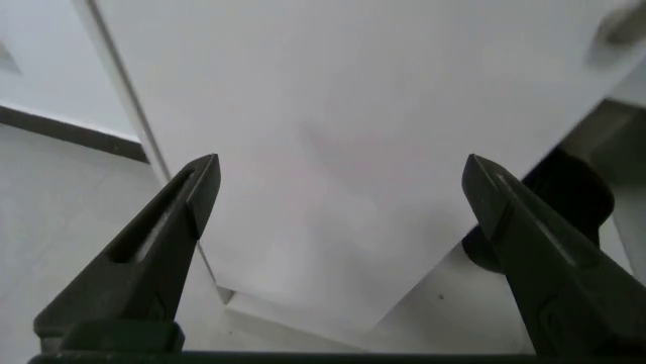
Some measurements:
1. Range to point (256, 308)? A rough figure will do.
About 670 mm.
